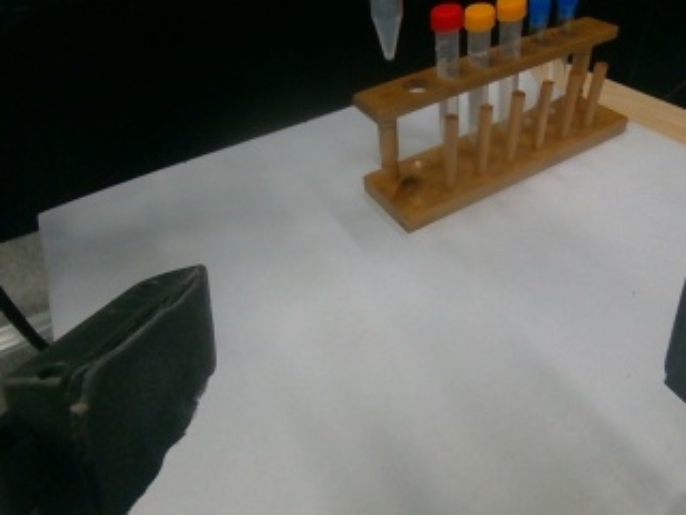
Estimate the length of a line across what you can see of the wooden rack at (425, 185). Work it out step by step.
Physical size ≈ 9.2 cm
Opposite edges: (478, 70), (515, 182)
Apparent size = √((515 − 478)² + (182 − 70)²) = 118 px
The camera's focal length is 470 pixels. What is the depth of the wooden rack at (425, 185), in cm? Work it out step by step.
Distance from the camera = focal length × physical size ÷ apparent size = 470 × 9.2 ÷ 118 = 36.6 cm
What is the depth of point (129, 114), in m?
0.962
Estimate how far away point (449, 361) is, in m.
0.265
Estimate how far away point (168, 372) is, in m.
0.073
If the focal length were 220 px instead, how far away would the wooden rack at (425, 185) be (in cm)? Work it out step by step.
Distance from the camera = focal length × physical size ÷ apparent size = 220 × 9.2 ÷ 118 = 17.2 cm
